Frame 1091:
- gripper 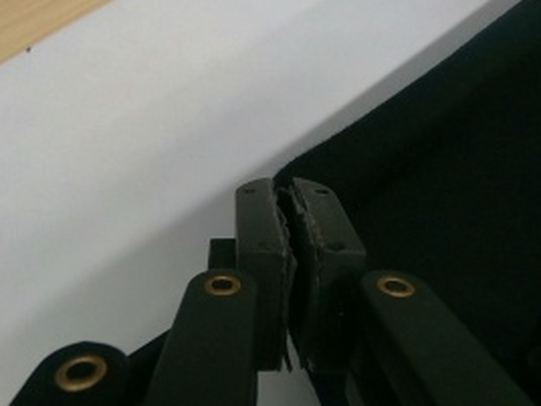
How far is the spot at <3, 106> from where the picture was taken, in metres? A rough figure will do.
0.22
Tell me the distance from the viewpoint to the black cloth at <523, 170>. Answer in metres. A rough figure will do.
0.21
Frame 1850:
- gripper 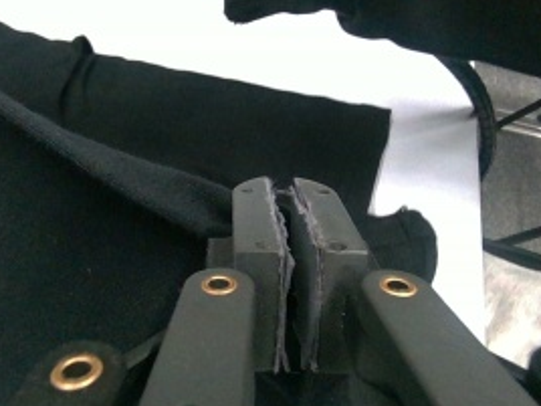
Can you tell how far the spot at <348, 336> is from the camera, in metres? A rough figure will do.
0.08
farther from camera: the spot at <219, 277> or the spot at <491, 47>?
spot at <491, 47>
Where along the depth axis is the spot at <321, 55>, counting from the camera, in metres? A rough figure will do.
0.32
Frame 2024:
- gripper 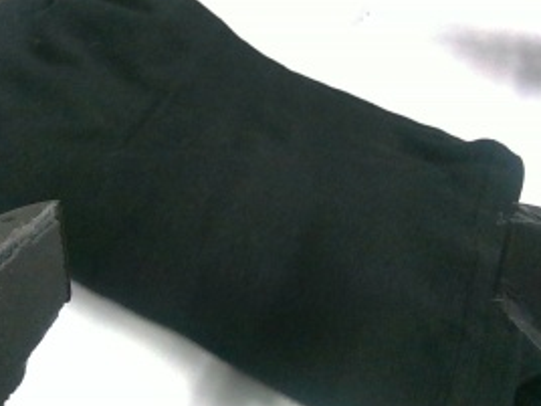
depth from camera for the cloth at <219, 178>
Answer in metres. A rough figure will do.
0.22
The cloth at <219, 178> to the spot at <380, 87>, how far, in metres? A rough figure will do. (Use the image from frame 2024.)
0.13
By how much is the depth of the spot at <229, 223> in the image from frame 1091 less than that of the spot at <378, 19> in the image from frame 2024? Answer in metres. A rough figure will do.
0.12
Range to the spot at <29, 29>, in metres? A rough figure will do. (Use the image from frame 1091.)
0.27
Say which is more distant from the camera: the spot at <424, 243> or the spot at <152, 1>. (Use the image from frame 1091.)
spot at <152, 1>
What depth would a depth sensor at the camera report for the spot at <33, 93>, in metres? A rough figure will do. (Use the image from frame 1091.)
0.23
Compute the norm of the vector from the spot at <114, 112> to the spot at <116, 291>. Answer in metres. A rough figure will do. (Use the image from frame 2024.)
0.10
